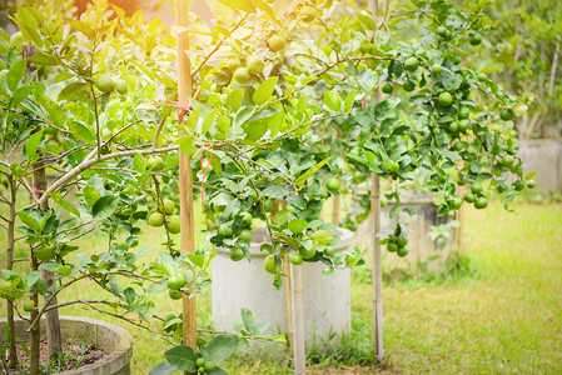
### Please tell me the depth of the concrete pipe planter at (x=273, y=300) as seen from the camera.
4.46 meters

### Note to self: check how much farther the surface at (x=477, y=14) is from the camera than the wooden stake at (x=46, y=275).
0.53 meters

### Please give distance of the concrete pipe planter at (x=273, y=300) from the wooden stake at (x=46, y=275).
1.49 meters

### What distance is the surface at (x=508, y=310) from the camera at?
5.47 meters

